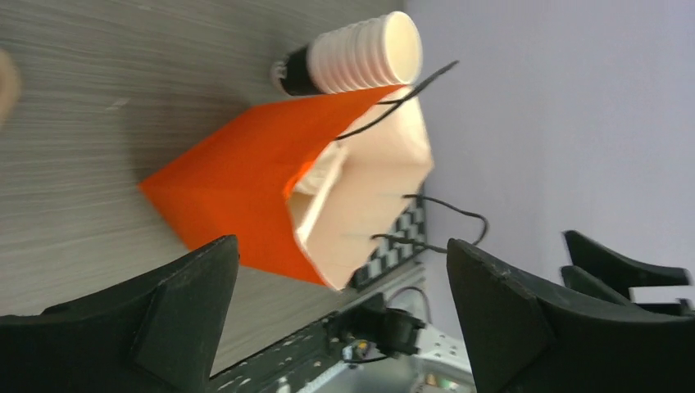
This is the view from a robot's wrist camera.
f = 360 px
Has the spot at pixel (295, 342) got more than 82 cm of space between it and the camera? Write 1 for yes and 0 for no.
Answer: 0
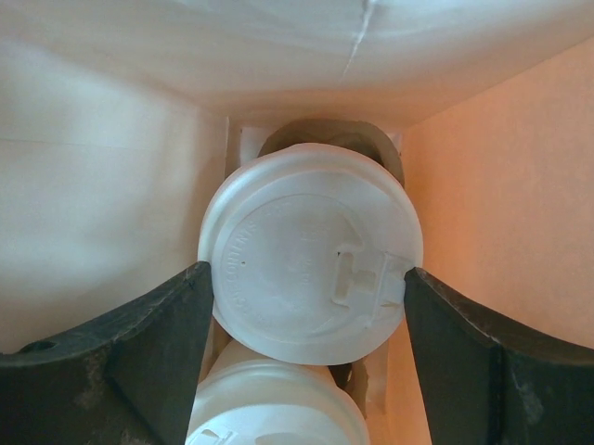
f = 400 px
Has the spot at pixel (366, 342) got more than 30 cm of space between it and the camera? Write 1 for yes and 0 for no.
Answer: 0
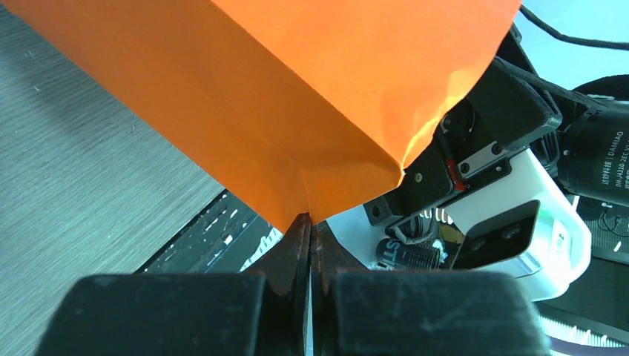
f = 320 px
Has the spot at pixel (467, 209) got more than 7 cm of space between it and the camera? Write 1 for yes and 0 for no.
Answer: 1
